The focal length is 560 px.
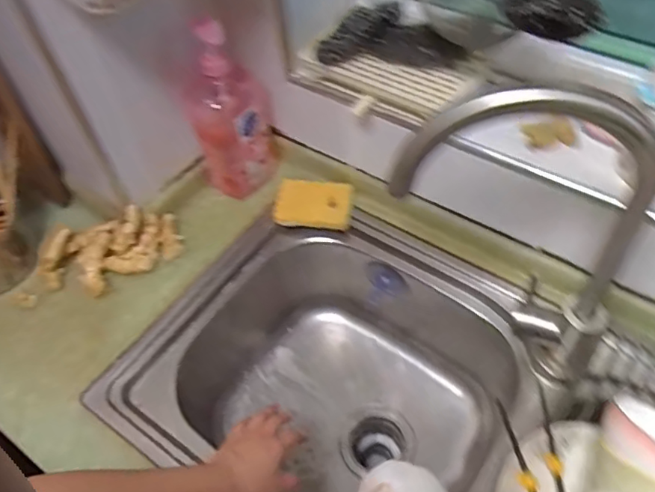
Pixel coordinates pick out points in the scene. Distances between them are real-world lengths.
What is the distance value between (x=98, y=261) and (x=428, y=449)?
0.56 meters

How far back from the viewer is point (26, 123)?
79.1 cm

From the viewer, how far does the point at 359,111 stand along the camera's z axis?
731mm

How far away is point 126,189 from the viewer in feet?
2.95

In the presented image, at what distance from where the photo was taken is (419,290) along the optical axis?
0.81 m

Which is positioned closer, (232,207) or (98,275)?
(98,275)

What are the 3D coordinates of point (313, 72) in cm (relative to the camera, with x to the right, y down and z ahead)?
(-1.8, -23.2, 75.2)

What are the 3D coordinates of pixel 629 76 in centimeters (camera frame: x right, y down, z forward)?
(35.5, -20.0, 65.4)

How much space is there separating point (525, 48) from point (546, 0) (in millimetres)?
184

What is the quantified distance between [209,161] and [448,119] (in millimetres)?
533

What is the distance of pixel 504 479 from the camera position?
53.0 cm

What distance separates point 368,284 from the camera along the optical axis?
2.816 feet

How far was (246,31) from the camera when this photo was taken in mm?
702

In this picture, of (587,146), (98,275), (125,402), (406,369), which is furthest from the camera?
(406,369)

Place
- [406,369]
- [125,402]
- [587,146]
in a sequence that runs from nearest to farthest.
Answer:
[587,146], [125,402], [406,369]

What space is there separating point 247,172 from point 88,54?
28.1 centimetres

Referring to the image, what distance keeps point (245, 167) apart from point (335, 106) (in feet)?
0.54

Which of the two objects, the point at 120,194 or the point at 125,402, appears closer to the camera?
the point at 125,402

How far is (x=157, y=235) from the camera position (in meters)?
0.82

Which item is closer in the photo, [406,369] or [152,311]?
[152,311]

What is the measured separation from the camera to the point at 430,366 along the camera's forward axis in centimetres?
88.8

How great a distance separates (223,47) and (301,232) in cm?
28.2

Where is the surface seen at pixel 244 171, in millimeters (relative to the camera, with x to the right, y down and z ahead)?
(-125, -112, 856)
